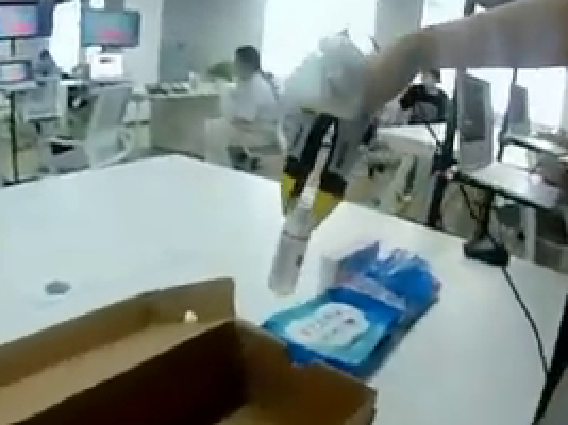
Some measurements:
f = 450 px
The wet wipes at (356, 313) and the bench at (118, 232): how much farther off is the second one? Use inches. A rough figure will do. 10 inches
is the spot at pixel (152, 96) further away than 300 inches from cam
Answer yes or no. no
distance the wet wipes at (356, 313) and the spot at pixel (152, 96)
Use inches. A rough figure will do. 149 inches
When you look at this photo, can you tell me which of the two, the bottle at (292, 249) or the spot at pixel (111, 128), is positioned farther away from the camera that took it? the spot at pixel (111, 128)
